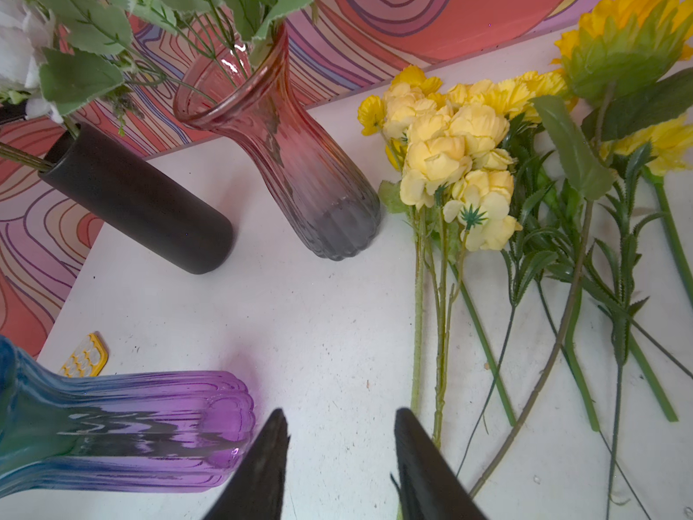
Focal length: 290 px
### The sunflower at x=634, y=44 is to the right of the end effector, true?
Yes

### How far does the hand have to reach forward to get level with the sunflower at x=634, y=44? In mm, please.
191

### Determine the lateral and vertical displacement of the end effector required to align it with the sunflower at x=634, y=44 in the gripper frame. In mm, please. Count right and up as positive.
210, 121

